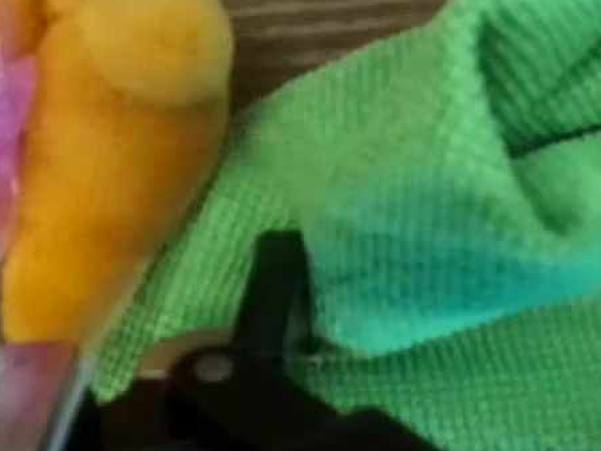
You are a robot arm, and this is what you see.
Of the orange plush rabbit at (115, 129) and the point at (375, 7), the one in front from the camera's view is the orange plush rabbit at (115, 129).
The point at (18, 327) has a depth from the camera of 5.8 inches.
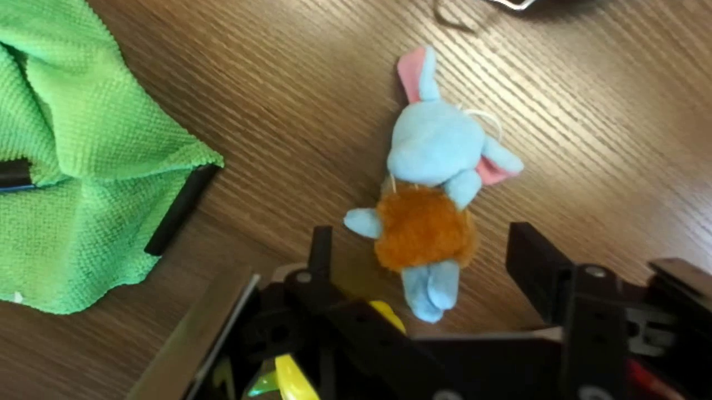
The point at (362, 263) has a depth from the camera of 7.8 inches.
